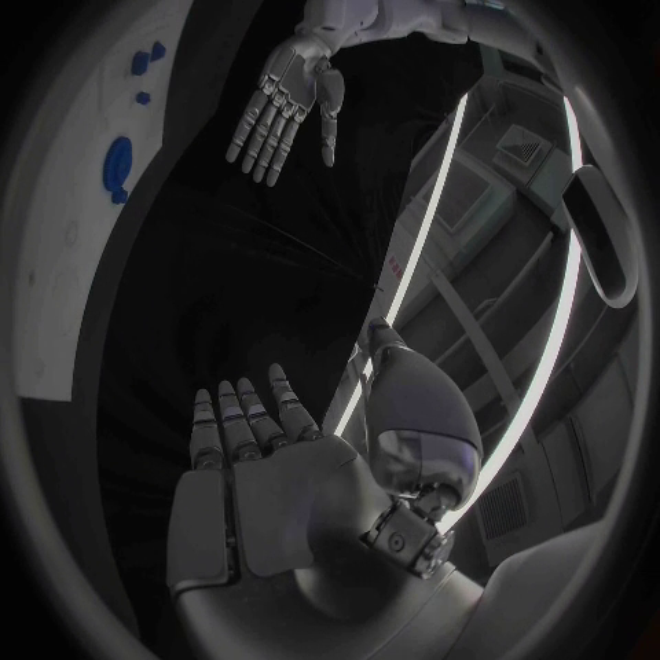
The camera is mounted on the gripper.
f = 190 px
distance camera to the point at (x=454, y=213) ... 1.85 metres.
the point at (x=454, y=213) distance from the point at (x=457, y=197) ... 0.20 metres.
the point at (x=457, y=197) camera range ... 1.80 metres.
